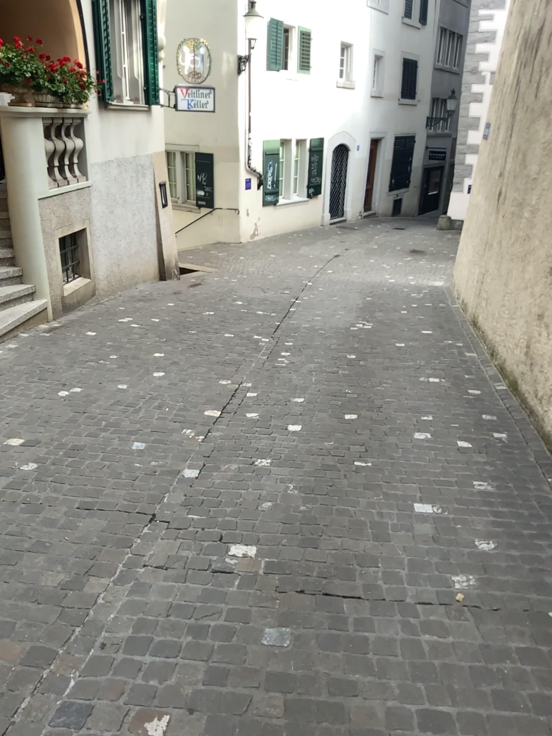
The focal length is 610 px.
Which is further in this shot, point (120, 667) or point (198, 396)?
point (198, 396)

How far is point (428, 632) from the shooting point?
7.33 ft

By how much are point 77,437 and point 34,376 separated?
1.37 m

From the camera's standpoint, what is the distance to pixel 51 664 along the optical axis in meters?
2.04

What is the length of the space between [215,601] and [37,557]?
83 cm

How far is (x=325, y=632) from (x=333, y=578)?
342 mm

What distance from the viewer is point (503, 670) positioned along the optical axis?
2.06 m

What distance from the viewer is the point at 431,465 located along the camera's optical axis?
3.70 meters

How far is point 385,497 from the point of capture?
328cm

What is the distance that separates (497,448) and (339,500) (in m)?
1.37

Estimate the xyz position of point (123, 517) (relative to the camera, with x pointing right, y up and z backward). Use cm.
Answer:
(-74, -77, -299)

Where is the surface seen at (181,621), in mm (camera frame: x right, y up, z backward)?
(-350, -975, -2273)

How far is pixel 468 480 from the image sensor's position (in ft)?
11.5

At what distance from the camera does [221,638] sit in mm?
2184

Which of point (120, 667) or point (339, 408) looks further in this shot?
point (339, 408)

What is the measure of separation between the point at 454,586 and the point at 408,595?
0.69ft

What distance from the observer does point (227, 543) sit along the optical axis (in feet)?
9.16

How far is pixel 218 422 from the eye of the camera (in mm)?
4270

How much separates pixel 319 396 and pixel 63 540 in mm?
2541

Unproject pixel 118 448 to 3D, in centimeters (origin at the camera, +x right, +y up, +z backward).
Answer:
(-97, -55, -375)
